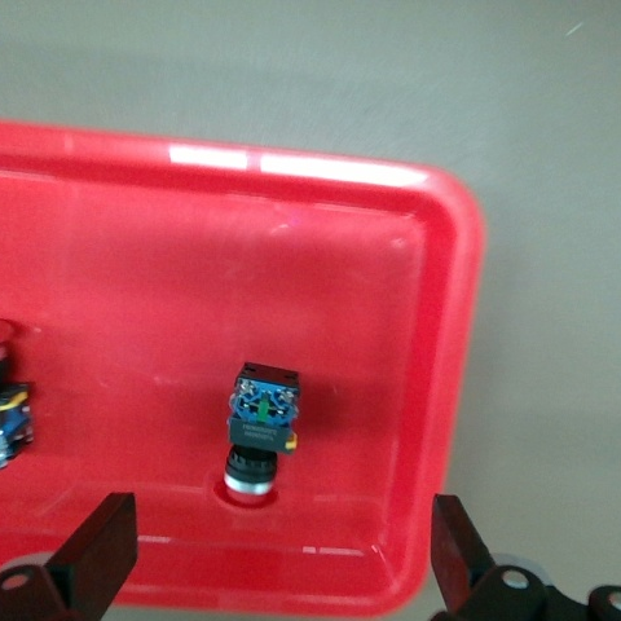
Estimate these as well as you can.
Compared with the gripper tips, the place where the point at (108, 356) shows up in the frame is higher.
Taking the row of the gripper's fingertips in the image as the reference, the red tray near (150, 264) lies above it.
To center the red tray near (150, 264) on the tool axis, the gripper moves 8.1 centimetres left and 8.1 centimetres up.
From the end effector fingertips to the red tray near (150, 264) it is 16.5 centimetres.
